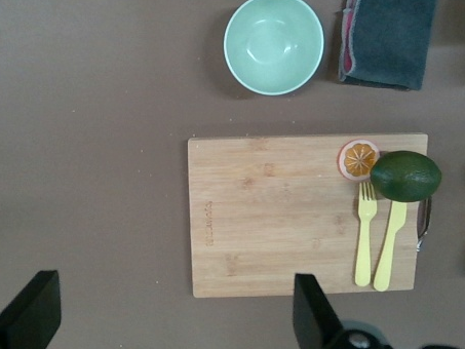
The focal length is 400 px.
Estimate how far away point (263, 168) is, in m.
0.548
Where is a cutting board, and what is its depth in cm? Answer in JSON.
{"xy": [273, 203], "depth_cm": 55.8}
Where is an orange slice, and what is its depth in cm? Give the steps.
Position in the image: (358, 156)
Opposite edges: (348, 177), (366, 139)
Size in the image = √((366 - 348)² + (177 - 139)²) = 42 px
Actual size ≈ 5.7 cm
Depth = focal length × actual size / size in the image = 400 × 5.7 / 42 = 54.3 cm
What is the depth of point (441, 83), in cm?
54.0
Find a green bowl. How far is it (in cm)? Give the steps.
Position in the image: (273, 34)
Opposite edges: (224, 44), (322, 44)
Size in the image = 322 - 224 = 98 px
Actual size ≈ 11.9 cm
Depth = focal length × actual size / size in the image = 400 × 11.9 / 98 = 48.6 cm
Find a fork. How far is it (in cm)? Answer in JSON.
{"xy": [366, 208], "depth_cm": 55.4}
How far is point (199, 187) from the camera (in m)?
0.553
